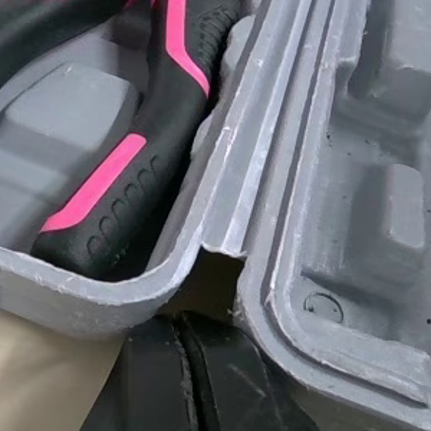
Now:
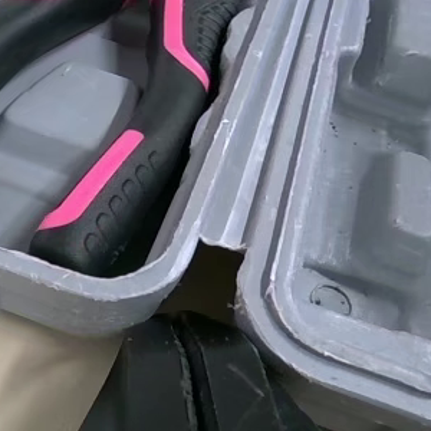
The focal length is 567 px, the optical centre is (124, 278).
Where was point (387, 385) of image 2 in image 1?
[380, 394]
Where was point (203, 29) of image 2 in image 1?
[204, 35]
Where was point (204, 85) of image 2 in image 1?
[205, 91]
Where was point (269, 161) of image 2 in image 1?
[269, 170]
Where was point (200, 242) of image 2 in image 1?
[201, 248]
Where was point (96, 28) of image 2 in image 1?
[97, 28]
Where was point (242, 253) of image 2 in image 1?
[242, 261]
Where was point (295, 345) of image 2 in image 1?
[293, 353]
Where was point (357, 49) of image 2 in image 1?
[353, 61]
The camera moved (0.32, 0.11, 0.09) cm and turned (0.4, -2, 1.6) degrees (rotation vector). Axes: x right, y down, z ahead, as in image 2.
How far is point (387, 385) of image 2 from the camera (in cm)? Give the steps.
Match in image 1: (380, 394)
Lens distortion: small
Corrected for the turn = (380, 394) rotated by (-0.4, 2, -1.6) degrees = (408, 393)
Parallax in x = 408 − 387 = 21 px
Pixels from centre = 408 − 124 = 284 px
Depth = (focal length × move right − pixels from centre × move ahead) ÷ parallax = (567 × 0.32 − 284 × 0.09) ÷ 21 = (181.44 − 25.56) ÷ 21 = 155.88 ÷ 21 = 7.4 cm
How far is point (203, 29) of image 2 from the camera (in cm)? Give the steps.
Match in image 1: (204, 35)
Lens distortion: small
Corrected for the turn = (204, 35) rotated by (-0.4, 2, -1.6) degrees = (217, 36)
Parallax in x = 217 − 203 = 14 px
Pixels from centre = 217 − 124 = 93 px
Depth = (focal length × move right − pixels from centre × move ahead) ÷ parallax = (567 × 0.32 − 93 × 0.09) ÷ 14 = (181.44 − 8.37) ÷ 14 = 173.07 ÷ 14 = 12.4 cm
